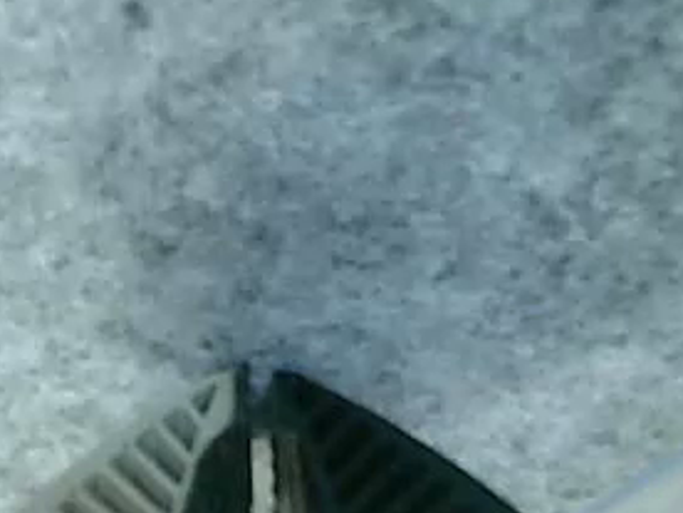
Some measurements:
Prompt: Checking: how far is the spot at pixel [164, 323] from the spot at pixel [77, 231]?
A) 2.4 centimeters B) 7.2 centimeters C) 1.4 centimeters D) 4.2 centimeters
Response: C

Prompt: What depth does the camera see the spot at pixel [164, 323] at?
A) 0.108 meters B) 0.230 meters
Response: A

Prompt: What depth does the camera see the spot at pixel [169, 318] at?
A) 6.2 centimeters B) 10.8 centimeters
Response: B

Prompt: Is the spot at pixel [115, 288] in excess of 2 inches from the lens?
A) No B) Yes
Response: B

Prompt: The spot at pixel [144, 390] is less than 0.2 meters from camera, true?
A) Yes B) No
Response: A

